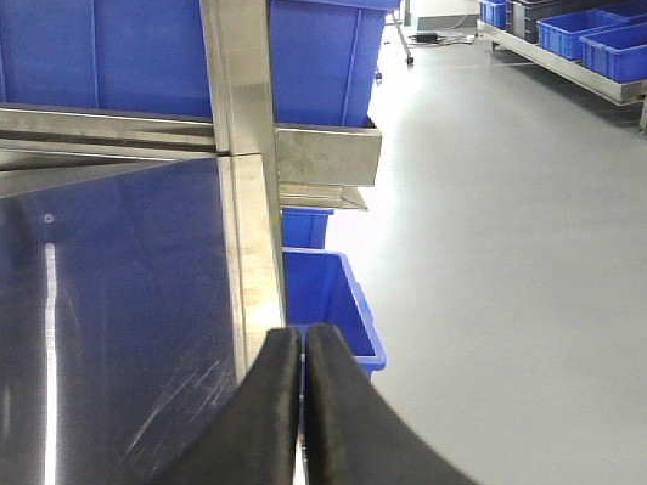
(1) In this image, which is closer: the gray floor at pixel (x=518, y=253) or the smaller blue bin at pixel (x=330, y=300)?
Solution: smaller blue bin
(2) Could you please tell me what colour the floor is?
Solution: The floor is gray.
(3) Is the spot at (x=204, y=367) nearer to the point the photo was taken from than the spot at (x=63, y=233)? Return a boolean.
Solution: true
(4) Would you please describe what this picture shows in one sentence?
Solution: The picture shows a dark, shiny surface with a metal edge on the left, blue bins on and below metal shelving, a plain gray floor on the right, and a dark gripper at the bottom.
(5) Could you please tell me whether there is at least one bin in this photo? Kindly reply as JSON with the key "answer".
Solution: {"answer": "yes"}
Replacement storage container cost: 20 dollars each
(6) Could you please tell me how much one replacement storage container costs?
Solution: One replacement storage container costs 20 dollars.
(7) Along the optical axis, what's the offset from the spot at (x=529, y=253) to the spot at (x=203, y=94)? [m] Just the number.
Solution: -1.26
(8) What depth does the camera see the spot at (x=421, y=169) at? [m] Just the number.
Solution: 2.57
